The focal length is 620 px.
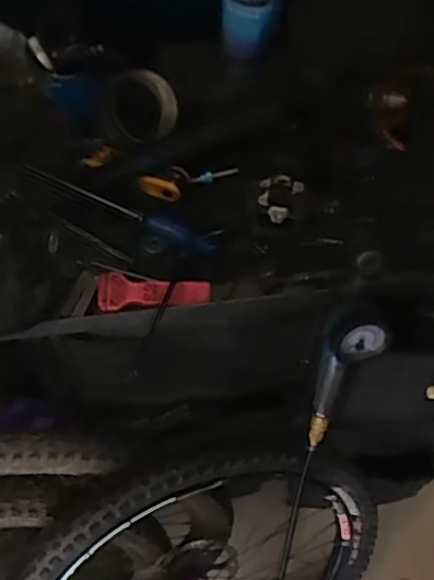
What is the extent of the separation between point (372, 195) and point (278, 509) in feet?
2.80

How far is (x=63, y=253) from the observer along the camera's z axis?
2.276 ft

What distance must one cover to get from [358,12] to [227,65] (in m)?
0.19

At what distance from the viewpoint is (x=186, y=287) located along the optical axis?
0.68 m

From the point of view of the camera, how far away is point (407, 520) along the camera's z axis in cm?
134.7

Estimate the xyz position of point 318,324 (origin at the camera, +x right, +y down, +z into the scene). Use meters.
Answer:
(0.118, 0.043, 0.733)

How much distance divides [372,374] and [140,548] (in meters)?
0.48

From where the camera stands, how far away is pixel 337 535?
1059 mm

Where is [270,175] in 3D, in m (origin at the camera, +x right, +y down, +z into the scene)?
(0.059, -0.125, 0.731)

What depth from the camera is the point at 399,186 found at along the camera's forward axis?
29.02 inches

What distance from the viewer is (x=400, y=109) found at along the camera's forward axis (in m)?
0.81

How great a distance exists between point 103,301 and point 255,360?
0.846 ft

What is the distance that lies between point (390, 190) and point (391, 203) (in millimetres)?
21

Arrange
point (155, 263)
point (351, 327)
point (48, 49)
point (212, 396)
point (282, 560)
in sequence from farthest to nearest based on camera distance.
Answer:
point (282, 560)
point (212, 396)
point (48, 49)
point (155, 263)
point (351, 327)

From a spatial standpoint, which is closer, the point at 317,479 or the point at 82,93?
the point at 82,93

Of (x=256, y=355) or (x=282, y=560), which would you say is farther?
(x=282, y=560)

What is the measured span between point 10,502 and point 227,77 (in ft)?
2.15

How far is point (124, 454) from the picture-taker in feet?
2.66

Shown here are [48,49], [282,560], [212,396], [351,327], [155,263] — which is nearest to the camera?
[351,327]

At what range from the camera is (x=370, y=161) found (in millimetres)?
773

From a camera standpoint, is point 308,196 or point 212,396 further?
point 212,396

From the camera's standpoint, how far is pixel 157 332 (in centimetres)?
70.2

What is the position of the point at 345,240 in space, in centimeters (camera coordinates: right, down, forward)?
(14.3, -5.2, 71.6)
